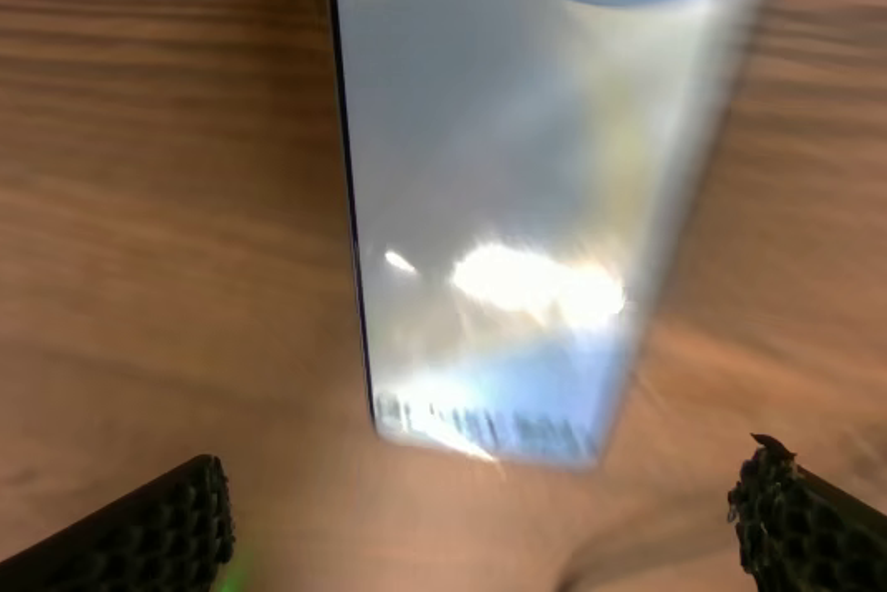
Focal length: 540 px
so is the phone at pixel (534, 101) left of the tool tip or what
Write 1 for yes and 0 for no. -> 0
how far away is the phone at pixel (534, 101) from the camera in this shot
Answer in a sentence. -> From the look of it, the phone at pixel (534, 101) is 0.116 m from the camera.
up/down in my cam frame to face the phone at pixel (534, 101)
Answer in a sentence. -> For the fingers to point right at the phone at pixel (534, 101), the wrist-cam view says move up.
